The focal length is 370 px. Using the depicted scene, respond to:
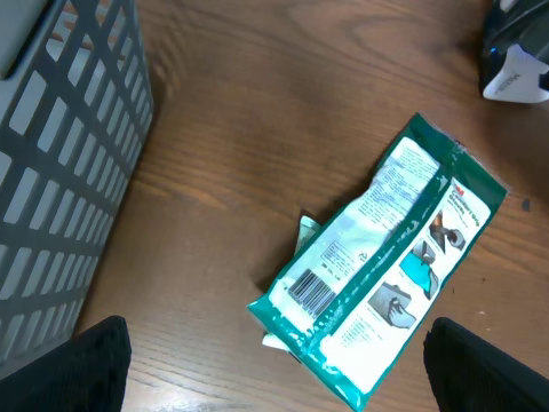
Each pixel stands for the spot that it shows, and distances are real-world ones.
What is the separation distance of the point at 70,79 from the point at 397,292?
1.028 feet

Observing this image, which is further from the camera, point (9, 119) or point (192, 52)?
point (192, 52)

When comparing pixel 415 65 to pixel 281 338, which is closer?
pixel 281 338

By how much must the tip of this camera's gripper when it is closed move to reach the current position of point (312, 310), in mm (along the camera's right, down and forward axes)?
(36, 62, 245)

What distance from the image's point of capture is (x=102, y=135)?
241mm

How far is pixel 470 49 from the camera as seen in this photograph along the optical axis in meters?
0.463

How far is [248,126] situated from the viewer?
41.3cm

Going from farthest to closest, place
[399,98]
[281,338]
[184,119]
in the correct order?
[399,98], [184,119], [281,338]

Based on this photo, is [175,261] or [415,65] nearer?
[175,261]

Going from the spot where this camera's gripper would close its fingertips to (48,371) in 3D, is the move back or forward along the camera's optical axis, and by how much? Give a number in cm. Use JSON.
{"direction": "back", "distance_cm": 2.8}

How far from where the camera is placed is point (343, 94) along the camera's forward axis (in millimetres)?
433

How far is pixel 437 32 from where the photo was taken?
46.3cm

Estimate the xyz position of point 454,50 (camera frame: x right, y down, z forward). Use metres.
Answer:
(0.225, -0.193, 0.460)

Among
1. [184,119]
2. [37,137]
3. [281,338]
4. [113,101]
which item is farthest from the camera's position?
[184,119]

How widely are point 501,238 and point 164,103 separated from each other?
16.03 inches

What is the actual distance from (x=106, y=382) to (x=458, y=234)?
375mm

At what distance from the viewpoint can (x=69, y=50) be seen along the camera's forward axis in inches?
6.76

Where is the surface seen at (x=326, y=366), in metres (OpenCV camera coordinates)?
(0.047, 0.146, 0.335)

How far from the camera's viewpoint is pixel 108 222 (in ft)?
1.033

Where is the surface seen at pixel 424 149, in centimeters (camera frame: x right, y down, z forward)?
(16.8, -6.3, 41.3)

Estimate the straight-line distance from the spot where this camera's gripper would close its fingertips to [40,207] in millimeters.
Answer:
154

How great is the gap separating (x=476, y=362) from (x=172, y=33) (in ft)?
1.476

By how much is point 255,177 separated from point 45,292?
22.8cm

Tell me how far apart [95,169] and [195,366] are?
0.713ft

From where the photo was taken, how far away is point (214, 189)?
1.296ft

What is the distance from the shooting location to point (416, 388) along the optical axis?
1.237 feet

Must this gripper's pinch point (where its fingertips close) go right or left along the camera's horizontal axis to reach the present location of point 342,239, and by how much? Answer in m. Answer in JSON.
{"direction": "right", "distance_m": 0.067}
